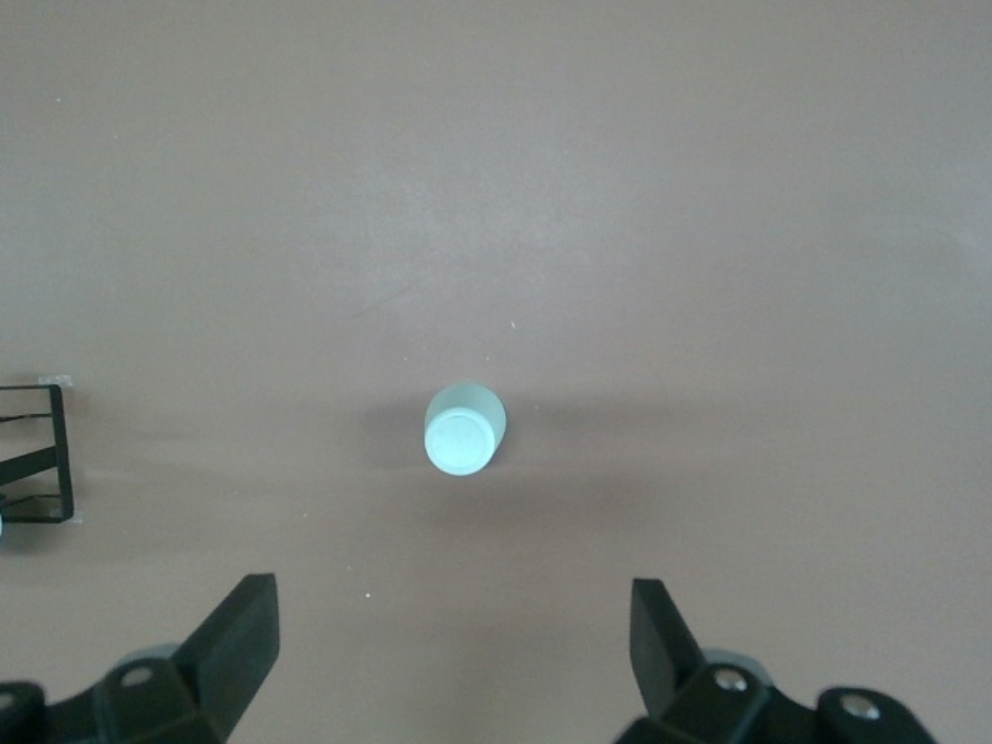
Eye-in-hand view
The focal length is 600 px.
Q1. How far from the tips of my gripper is the light blue cup? (in inches)
A1. 12.6

